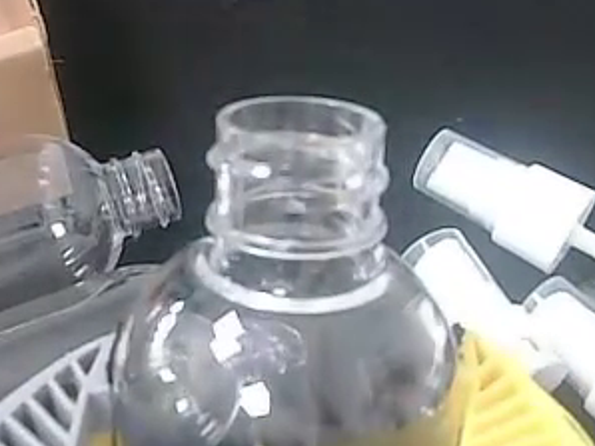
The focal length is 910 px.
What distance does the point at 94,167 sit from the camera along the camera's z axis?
21.2 cm

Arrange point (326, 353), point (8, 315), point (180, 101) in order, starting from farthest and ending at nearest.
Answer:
1. point (180, 101)
2. point (8, 315)
3. point (326, 353)

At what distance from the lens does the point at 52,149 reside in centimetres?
20.6

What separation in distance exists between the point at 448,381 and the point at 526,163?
157 mm

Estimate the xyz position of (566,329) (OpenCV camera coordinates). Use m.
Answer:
(0.059, 0.023, 0.204)

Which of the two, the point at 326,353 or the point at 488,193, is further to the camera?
the point at 488,193

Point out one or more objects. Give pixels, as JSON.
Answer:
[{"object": "clear uncapped bottle", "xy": [284, 369]}]

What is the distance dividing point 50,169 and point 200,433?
118 millimetres

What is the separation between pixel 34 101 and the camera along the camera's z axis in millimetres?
203

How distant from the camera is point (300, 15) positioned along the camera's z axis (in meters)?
0.300

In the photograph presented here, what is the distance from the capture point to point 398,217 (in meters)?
0.246

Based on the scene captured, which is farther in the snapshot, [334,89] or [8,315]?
[334,89]

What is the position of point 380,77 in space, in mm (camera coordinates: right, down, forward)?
(25, -45, 281)

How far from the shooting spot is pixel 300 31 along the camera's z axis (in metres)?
0.296

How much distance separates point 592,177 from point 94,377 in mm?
179

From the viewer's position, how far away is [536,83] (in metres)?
0.279

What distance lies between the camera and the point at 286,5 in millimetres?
304

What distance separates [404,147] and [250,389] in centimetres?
16.8
